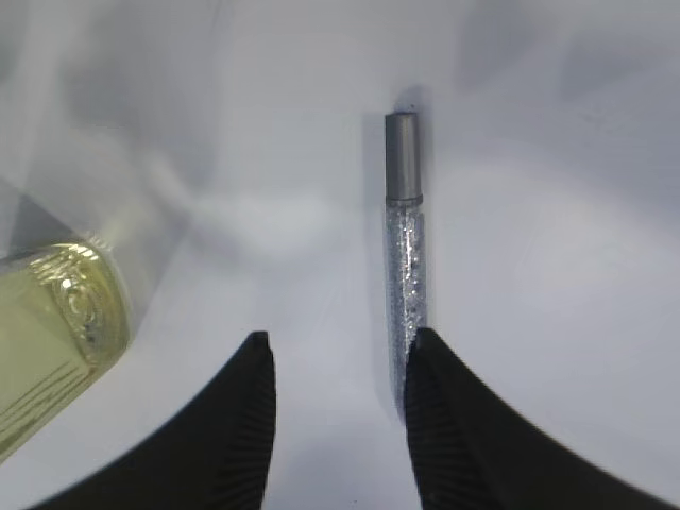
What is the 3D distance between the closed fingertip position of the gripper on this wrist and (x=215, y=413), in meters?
0.043

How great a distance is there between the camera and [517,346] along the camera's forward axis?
0.206 m

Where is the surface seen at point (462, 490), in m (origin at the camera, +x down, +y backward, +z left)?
(0.036, -0.075, -0.017)

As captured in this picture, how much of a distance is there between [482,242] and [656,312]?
66mm

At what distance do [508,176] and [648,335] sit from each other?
7.9 centimetres

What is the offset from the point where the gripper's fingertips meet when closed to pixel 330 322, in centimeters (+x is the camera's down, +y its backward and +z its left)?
(1.2, -9.9, 0.4)

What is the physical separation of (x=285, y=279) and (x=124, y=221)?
0.075m

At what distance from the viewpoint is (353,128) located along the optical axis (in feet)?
0.639

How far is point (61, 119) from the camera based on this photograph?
0.219 meters

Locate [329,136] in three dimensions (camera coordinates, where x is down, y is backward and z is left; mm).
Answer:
(-37, -197, 5)

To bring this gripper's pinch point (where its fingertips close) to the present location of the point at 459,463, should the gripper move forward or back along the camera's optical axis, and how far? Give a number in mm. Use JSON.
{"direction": "back", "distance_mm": 45}

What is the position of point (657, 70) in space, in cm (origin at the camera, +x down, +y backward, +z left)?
(-5.3, -17.0, -10.2)

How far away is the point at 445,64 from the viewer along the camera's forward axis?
182 mm

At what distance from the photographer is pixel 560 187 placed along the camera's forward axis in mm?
186

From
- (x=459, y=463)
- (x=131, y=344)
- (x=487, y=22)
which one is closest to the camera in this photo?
(x=459, y=463)

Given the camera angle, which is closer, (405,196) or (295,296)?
(405,196)

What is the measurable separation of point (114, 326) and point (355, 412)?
0.112m

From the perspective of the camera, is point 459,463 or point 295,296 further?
point 295,296

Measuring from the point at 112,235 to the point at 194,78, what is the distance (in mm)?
80

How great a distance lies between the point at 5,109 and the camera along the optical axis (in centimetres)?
22.2

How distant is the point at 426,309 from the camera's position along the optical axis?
0.668 ft

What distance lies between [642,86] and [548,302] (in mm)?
81

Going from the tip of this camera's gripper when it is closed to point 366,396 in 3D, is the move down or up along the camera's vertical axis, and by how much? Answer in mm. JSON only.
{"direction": "down", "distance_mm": 45}

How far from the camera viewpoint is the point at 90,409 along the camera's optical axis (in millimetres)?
261

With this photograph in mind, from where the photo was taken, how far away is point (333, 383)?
22.8cm

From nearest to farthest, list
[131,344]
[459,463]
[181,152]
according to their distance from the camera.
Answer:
1. [459,463]
2. [181,152]
3. [131,344]
